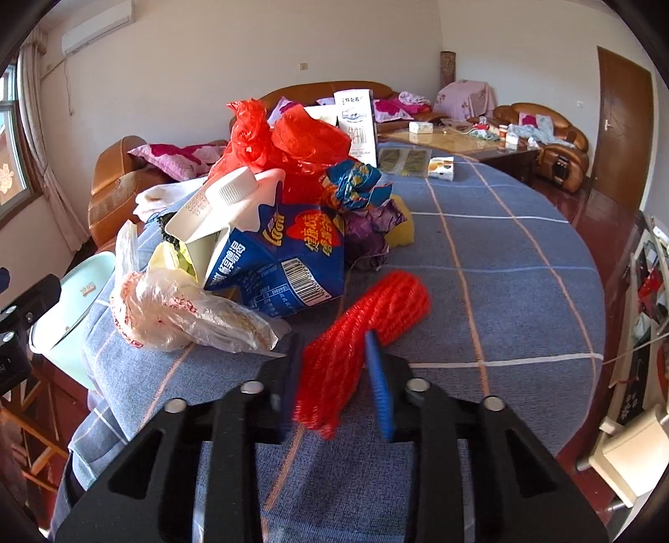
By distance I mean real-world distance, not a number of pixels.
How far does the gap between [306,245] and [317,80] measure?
312.1 cm

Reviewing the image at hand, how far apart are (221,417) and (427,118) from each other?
2.982 meters

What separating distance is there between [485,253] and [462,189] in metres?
0.148

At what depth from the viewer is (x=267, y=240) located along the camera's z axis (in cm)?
12.6

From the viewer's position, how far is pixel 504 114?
2.365 m

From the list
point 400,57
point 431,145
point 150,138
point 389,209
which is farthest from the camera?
point 400,57

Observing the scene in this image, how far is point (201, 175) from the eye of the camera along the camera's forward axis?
4.623 feet

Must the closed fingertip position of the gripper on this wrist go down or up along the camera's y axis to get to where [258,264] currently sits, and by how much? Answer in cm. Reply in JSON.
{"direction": "up", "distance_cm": 4.1}

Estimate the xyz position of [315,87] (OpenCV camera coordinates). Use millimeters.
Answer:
(-162, -1955, 2193)

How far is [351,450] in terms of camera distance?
9.4 centimetres

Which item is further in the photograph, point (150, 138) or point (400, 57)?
point (400, 57)

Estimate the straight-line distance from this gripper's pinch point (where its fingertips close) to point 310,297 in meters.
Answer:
0.029

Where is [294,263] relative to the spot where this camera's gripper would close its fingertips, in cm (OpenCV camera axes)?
(-1.9, -4.2, 0.1)

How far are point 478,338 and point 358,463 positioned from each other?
0.325 ft

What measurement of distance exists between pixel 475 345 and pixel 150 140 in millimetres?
2860

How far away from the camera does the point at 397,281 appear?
0.471ft

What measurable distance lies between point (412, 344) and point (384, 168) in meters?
0.317

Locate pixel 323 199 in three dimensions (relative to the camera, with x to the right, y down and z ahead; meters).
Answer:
(-0.005, -0.051, 0.172)

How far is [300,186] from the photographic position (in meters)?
0.166

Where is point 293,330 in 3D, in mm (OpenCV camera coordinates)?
(-23, 34, 154)

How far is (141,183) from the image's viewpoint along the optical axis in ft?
3.261

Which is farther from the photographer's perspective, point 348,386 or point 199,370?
point 199,370

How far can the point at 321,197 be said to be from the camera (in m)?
0.171

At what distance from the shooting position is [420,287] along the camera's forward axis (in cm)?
14.3

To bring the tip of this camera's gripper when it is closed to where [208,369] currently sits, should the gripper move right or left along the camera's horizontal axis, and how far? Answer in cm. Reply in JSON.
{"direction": "left", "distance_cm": 7.4}

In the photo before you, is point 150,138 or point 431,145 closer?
point 431,145

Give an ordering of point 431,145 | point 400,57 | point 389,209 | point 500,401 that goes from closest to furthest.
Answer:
point 500,401 < point 389,209 < point 431,145 < point 400,57
